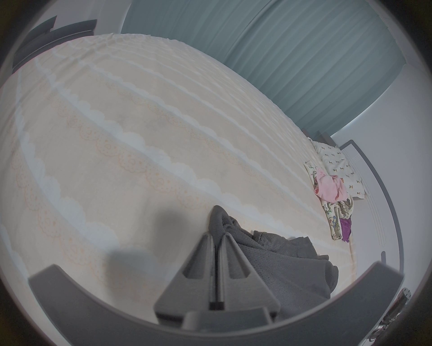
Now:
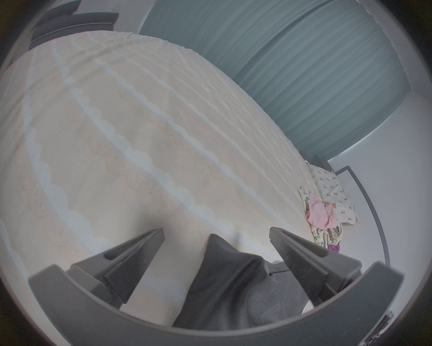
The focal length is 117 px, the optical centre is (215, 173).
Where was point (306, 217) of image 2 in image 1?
[315, 191]
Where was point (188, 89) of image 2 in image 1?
[177, 73]
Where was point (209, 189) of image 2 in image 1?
[209, 163]
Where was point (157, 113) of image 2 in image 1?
[146, 96]
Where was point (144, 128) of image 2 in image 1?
[134, 111]
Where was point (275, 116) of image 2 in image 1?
[271, 95]
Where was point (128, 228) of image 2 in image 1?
[123, 209]
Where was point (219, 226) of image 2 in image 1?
[225, 201]
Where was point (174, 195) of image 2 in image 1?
[170, 170]
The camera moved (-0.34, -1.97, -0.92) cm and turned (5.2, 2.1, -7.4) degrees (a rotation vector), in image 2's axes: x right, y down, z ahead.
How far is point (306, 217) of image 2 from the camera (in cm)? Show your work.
In image 1: (315, 191)
Lens distortion: too large to triangulate
Depth ≈ 31.4 cm
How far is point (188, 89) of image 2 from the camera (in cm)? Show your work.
In image 1: (177, 73)
Lens distortion: too large to triangulate
Depth ≈ 23.6 cm
